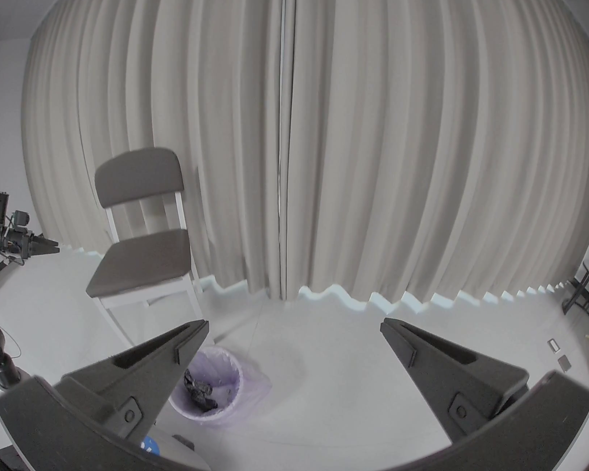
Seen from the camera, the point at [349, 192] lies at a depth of 76 centimetres.
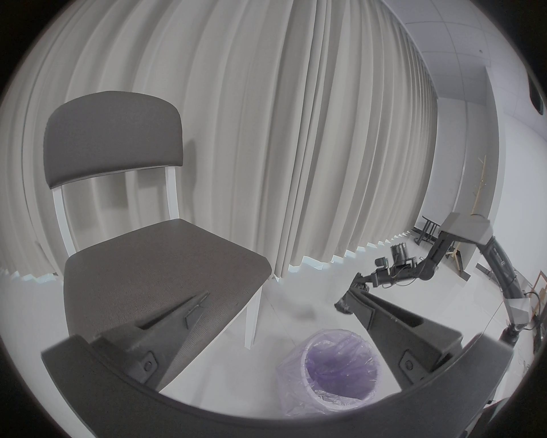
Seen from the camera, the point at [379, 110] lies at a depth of 70 centimetres.
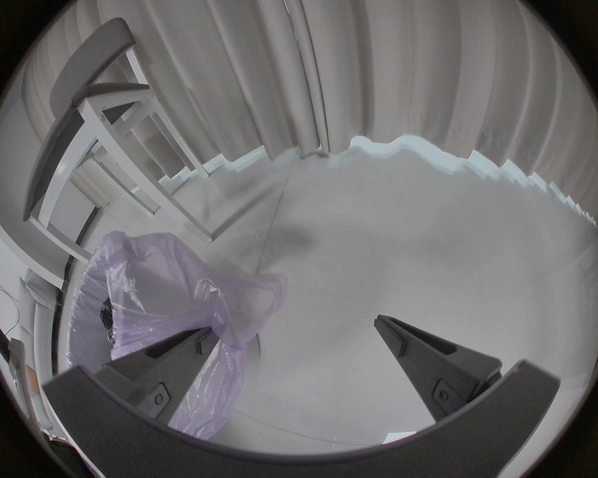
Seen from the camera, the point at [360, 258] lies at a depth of 29 centimetres.
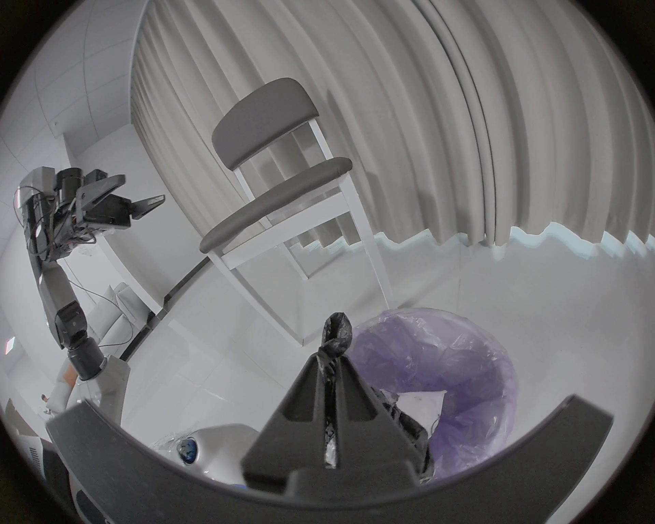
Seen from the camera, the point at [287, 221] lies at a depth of 32 centimetres.
